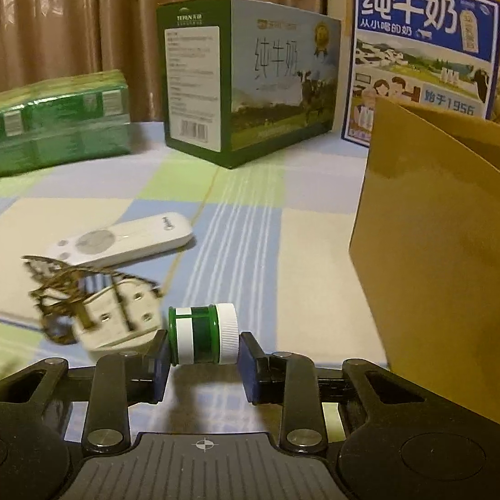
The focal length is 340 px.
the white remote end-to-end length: 10.5 cm.
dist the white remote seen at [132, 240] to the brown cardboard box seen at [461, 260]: 21.5 cm.
